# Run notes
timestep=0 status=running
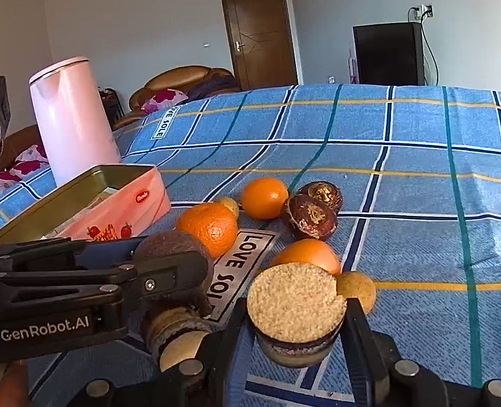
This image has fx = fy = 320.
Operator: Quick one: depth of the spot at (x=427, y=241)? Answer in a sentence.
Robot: Relative to the camera, the spot at (x=427, y=241) sits at a depth of 19 cm.
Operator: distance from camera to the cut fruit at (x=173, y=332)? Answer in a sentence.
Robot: The distance between the camera and the cut fruit at (x=173, y=332) comes out to 12 cm.
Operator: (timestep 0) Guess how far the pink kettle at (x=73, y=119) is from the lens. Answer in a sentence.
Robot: From the lens, the pink kettle at (x=73, y=119) is about 46 cm away.
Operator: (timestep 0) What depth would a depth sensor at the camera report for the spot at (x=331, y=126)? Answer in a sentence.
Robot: The distance between the lens and the spot at (x=331, y=126) is 40 cm.
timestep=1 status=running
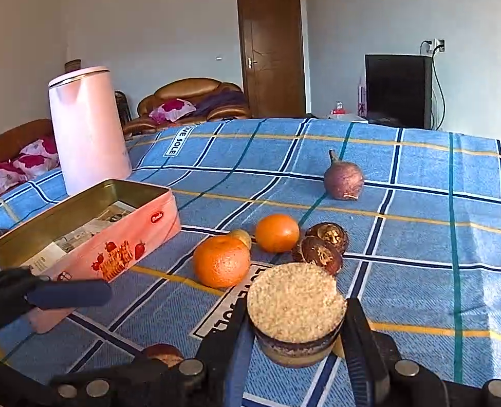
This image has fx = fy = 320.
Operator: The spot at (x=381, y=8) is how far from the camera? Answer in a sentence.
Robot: The distance between the lens and the spot at (x=381, y=8) is 189 cm.
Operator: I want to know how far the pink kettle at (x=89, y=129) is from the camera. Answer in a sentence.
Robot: Looking through the camera, the pink kettle at (x=89, y=129) is about 48 cm away.
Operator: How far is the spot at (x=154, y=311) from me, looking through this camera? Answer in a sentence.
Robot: The distance between the camera and the spot at (x=154, y=311) comes out to 23 cm.
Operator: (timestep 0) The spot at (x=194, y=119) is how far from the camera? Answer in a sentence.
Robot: The distance between the lens and the spot at (x=194, y=119) is 53 cm.
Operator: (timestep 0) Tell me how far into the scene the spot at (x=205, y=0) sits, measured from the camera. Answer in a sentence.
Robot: The camera is separated from the spot at (x=205, y=0) by 368 cm.
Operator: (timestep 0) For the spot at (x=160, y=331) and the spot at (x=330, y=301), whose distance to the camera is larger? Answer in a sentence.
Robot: Of the two, the spot at (x=160, y=331) and the spot at (x=330, y=301), the farther is the spot at (x=160, y=331).
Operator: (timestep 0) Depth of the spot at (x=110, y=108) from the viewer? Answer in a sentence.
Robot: From where the picture was taken, the spot at (x=110, y=108) is about 384 cm away.
